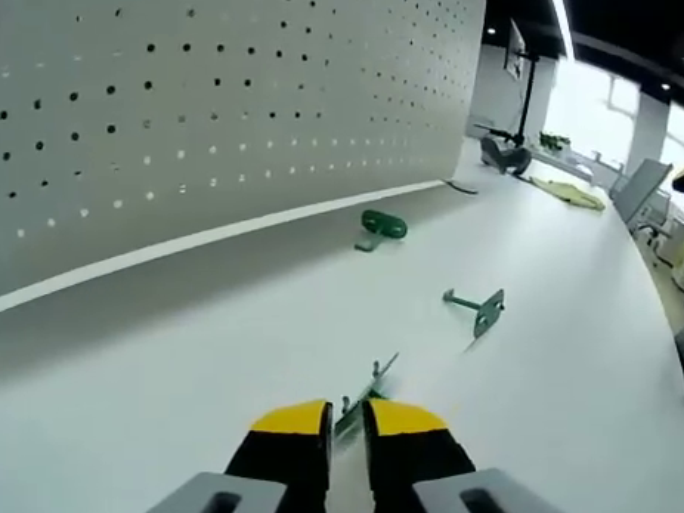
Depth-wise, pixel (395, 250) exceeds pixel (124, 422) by one hundred seventy-three millimetres.
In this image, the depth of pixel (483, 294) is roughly two hundred twenty-seven millimetres.
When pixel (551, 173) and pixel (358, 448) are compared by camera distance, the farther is pixel (551, 173).
